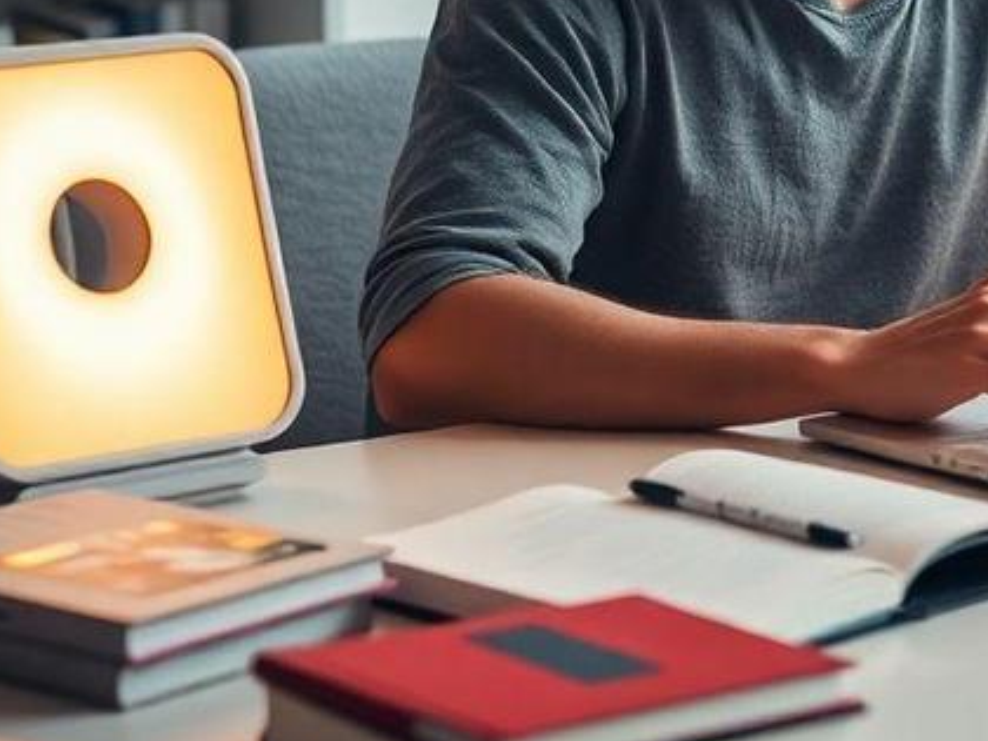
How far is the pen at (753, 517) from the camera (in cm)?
155.9
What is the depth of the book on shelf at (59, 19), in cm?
322.7
